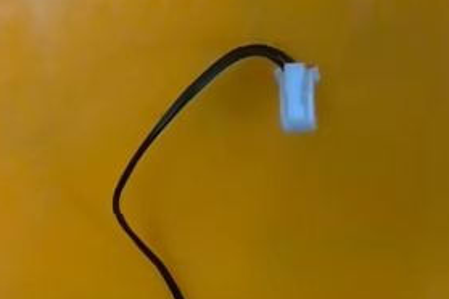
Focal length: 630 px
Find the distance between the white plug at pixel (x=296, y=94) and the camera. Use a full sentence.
The white plug at pixel (x=296, y=94) lies at roughly 0.089m from the camera.

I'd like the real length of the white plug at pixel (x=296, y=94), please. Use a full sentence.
In the real world, the longest dimension of the white plug at pixel (x=296, y=94) is about 0.010m.

